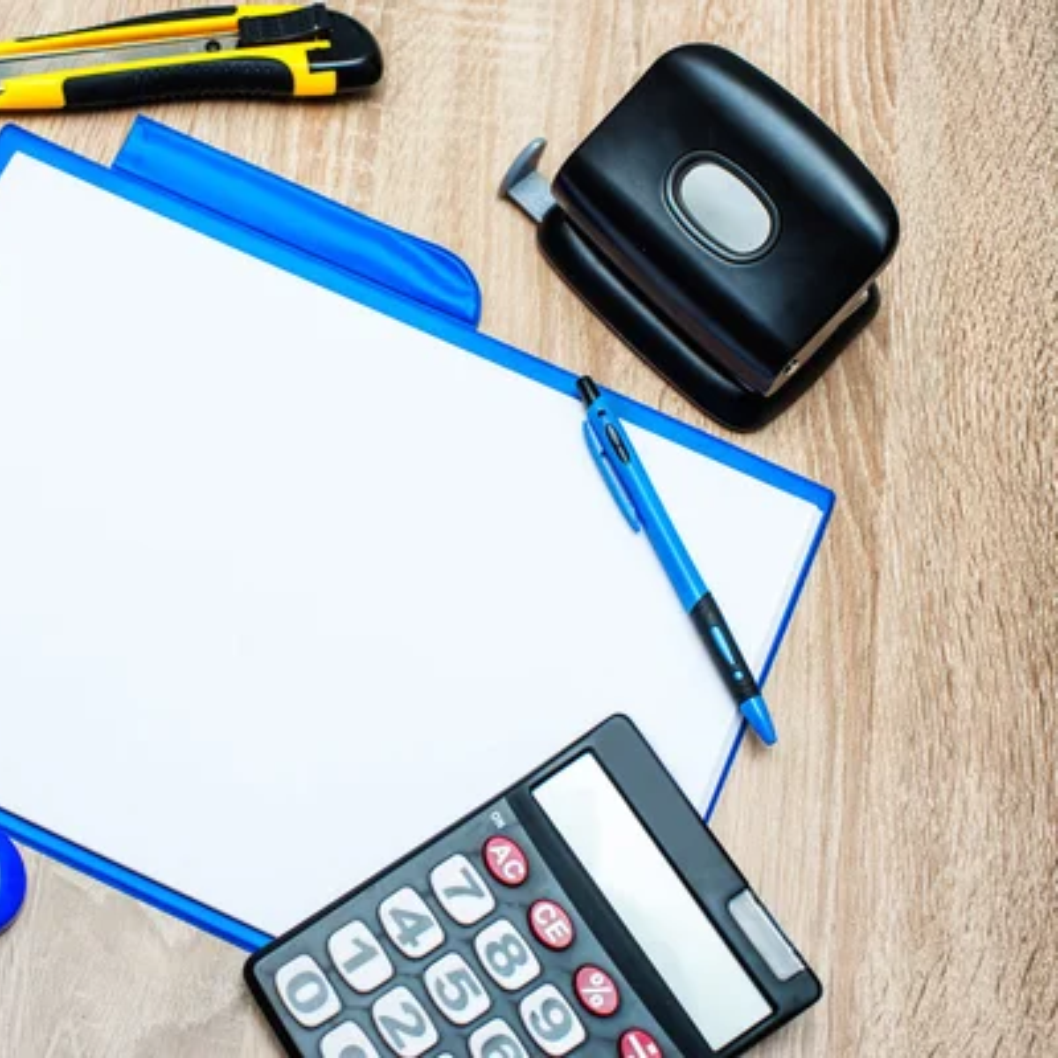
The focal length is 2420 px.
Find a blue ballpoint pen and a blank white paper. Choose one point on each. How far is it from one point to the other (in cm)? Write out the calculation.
Blue ballpoint pen: pixel (670, 551), depth: about 81.9 cm
Blank white paper: pixel (244, 569), depth: about 82.0 cm
Offset across the image: about 14.4 cm
Depth offset = 82.0 - 81.9 = 0.1 cm
Straight-line distance = sqrt(offset across the image^2 + depth offset^2) = sqrt(14.4^2 + 0.1^2) = 14.4 cm
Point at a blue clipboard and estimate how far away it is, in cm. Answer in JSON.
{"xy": [286, 247], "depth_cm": 86.2}
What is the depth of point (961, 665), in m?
0.826
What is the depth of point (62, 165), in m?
0.866
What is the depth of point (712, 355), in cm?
83.5
